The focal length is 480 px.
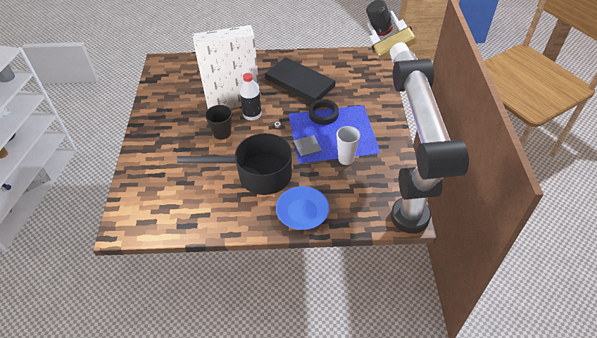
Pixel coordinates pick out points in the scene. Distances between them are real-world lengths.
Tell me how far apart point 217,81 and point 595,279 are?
1796 mm

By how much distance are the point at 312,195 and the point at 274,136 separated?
21.9 cm

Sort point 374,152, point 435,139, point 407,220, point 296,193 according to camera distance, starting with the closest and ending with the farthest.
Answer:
point 435,139 → point 407,220 → point 296,193 → point 374,152

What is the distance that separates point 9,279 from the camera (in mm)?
2133

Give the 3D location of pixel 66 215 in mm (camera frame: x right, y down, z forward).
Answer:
(-1125, 227, 2347)

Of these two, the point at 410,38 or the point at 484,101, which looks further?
the point at 484,101

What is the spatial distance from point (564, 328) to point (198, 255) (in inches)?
61.75

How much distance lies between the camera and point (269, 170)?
1.52 meters

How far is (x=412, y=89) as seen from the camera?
1.26 meters

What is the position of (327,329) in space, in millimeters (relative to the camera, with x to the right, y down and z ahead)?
(119, 651, 1966)

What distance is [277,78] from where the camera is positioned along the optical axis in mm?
1766

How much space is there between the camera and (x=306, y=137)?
1.60 m

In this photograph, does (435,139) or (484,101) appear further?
(484,101)

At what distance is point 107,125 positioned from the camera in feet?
9.00

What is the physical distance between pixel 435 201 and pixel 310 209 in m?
0.84

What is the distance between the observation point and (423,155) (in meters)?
1.08

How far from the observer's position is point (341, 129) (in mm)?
1478

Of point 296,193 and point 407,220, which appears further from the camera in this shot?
point 296,193

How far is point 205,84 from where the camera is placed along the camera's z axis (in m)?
1.60

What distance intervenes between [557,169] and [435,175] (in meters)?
1.75

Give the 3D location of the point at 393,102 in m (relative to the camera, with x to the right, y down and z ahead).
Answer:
(0.338, -0.236, 1.715)

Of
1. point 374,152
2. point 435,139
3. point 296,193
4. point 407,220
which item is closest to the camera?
point 435,139

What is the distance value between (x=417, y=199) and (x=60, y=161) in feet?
6.66
